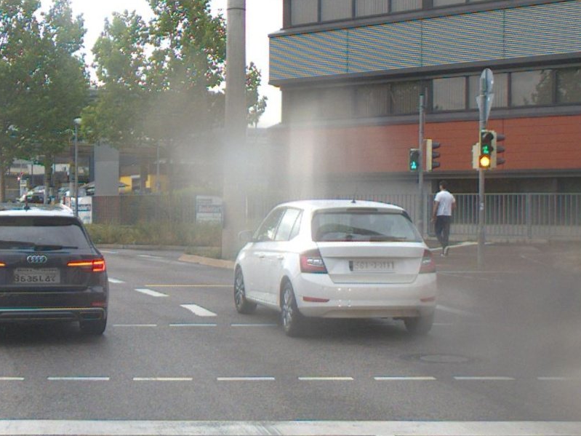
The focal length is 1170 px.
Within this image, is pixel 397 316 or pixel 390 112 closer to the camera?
pixel 397 316

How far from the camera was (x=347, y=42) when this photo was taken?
1962 inches

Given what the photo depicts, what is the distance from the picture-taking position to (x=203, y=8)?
118 feet

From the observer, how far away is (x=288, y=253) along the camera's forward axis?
13306mm

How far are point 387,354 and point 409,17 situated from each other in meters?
37.5

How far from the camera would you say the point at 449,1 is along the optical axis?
156 feet

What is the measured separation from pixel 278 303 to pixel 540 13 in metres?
33.0

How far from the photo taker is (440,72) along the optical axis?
156 feet

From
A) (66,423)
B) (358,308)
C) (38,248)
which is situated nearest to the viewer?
(66,423)

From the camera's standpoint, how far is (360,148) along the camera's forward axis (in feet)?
162

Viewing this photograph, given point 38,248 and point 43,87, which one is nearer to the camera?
point 38,248

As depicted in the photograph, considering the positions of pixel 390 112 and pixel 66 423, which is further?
pixel 390 112

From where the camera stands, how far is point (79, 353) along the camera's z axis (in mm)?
11330

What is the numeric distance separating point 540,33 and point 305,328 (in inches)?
1346

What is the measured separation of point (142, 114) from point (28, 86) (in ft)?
20.6

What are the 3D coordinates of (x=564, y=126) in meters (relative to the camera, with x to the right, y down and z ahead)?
(9.90, -3.19, 43.83)

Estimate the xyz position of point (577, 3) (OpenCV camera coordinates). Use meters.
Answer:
(10.33, -7.39, 43.54)

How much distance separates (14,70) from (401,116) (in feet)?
52.9

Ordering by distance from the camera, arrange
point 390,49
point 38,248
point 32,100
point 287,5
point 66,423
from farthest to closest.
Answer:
point 287,5
point 390,49
point 32,100
point 38,248
point 66,423

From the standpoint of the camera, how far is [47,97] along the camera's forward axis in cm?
4782

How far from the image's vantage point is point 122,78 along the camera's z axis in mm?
36194

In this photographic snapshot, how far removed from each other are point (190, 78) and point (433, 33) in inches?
578

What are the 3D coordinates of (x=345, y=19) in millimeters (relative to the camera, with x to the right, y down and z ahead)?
(2335, -8092, 50573)
